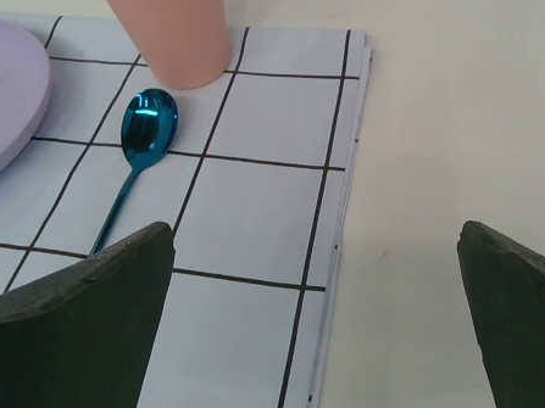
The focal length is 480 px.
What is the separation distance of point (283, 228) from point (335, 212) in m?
0.033

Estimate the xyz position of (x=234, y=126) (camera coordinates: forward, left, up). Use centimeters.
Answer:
(33.5, 2.6, 5.5)

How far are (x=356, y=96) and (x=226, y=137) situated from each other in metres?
0.097

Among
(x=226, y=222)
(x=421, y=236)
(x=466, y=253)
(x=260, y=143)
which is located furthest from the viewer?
(x=260, y=143)

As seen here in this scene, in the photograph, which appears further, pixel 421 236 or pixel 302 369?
pixel 421 236

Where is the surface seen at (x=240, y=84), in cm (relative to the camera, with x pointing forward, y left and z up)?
(35.7, 2.3, 9.0)

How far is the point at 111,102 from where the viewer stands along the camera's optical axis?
0.363 meters

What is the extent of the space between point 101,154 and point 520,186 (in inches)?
10.83

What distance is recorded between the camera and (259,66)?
0.365 m

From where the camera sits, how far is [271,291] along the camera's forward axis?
0.870 ft

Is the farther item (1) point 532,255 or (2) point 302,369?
(2) point 302,369

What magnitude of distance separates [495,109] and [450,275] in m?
0.135

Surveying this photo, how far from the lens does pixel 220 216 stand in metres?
0.296

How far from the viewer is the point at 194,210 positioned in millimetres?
301

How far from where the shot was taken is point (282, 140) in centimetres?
32.3

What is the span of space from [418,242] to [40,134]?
272 mm

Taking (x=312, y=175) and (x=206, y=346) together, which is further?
(x=312, y=175)

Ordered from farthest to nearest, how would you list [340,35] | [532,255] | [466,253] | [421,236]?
[340,35], [421,236], [466,253], [532,255]

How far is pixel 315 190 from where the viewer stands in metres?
0.298

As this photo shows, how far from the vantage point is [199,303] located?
267mm

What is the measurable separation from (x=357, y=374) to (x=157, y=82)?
256mm

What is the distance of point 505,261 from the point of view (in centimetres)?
10.9

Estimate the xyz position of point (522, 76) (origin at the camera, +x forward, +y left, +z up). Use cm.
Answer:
(33.0, -18.5, 9.5)
